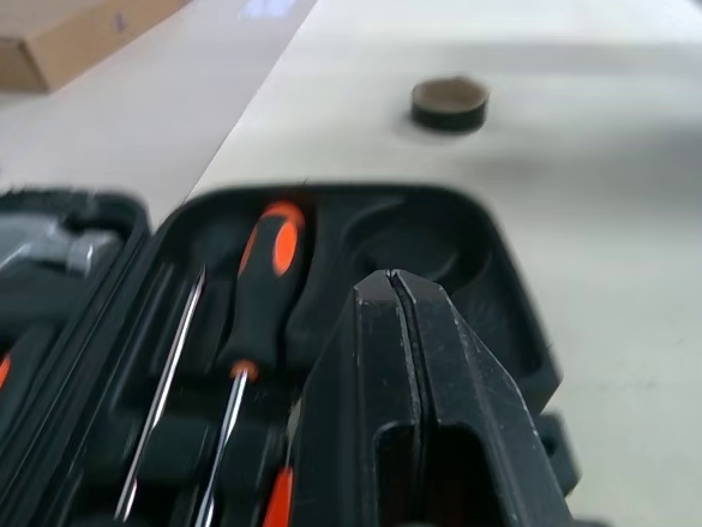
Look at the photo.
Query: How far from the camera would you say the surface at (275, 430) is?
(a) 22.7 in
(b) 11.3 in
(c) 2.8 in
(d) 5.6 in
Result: d
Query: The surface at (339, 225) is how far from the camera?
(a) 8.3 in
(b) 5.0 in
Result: a
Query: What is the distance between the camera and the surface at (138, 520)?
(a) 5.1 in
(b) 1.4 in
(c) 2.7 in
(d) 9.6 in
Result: a
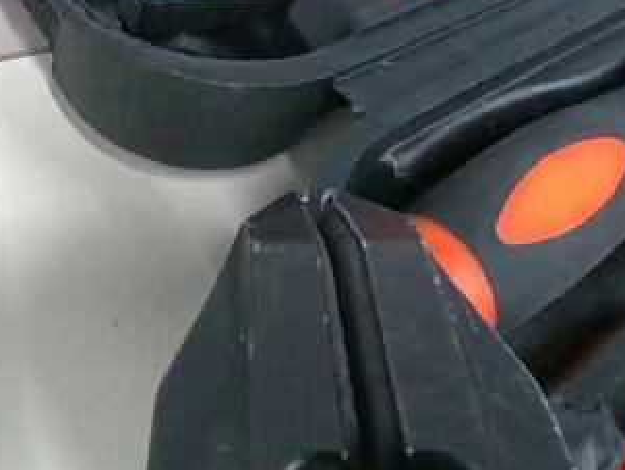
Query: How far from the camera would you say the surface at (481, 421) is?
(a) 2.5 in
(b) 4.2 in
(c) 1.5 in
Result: a
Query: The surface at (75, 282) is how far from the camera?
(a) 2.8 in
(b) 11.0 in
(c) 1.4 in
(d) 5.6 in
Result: d
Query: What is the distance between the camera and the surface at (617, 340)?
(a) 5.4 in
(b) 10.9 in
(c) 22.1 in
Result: a
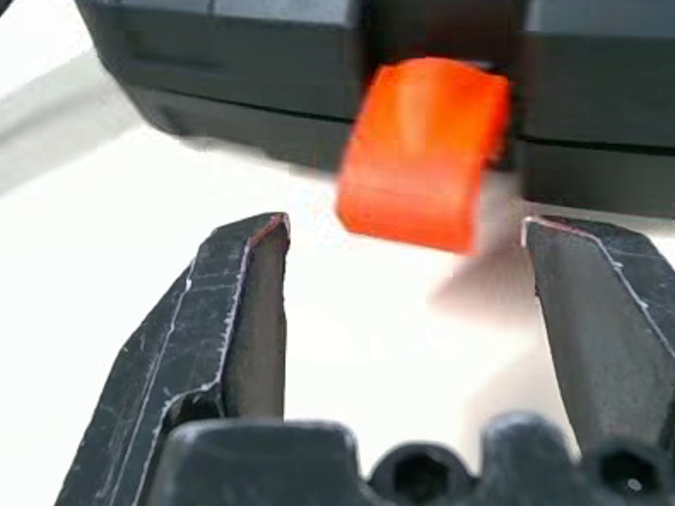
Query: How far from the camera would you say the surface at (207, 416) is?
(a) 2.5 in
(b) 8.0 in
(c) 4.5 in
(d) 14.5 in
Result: a
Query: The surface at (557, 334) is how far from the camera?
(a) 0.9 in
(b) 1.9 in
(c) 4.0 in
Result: c
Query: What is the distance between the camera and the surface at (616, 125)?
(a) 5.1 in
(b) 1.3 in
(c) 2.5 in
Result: a
